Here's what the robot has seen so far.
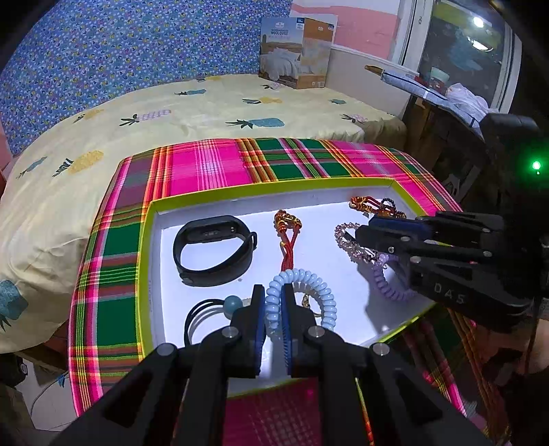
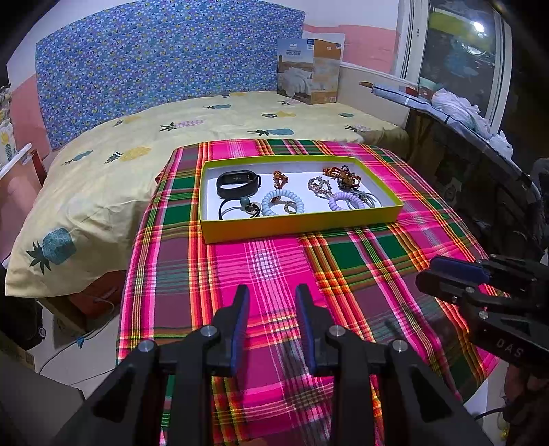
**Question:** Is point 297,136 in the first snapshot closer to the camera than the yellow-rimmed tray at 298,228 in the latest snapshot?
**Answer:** No

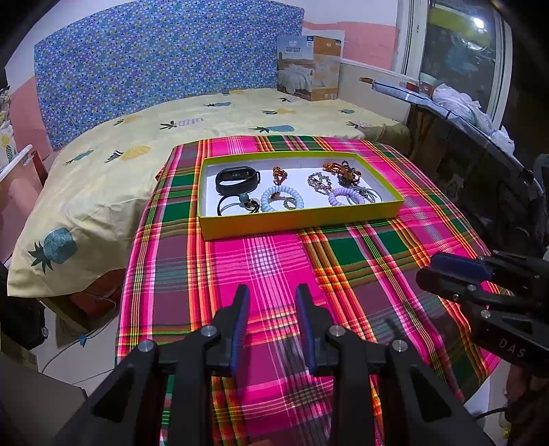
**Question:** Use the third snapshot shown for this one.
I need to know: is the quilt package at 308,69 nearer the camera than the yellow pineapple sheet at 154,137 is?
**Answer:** No

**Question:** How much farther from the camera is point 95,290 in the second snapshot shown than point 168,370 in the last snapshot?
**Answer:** 18 in

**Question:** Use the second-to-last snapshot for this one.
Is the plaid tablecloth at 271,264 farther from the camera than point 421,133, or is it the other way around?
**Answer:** Point 421,133

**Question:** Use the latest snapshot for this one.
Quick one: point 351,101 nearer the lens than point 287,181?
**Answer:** No

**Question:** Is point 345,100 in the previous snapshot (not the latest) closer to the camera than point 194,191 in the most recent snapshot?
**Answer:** No

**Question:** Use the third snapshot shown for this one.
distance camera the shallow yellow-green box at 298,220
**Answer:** Around 9 in

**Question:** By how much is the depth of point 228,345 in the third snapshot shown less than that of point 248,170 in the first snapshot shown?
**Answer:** 7 in

